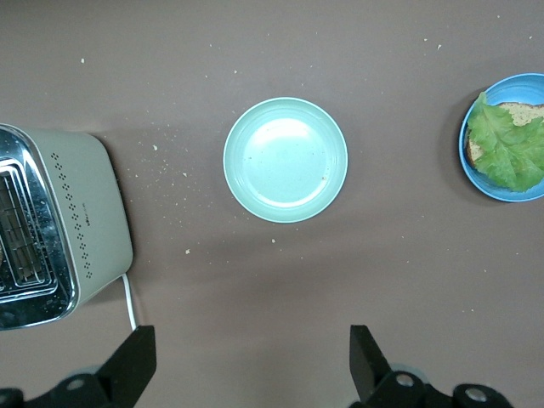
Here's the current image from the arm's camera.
Query: Suppose the toaster gets bumped leftward in the photo. Does that move it toward the centre? Return JSON.
Result: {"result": "no"}
Query: If a wipe transition reveals the image starting from the right edge, is the gripper revealed after or before the toaster? Return JSON.
Result: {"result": "before"}
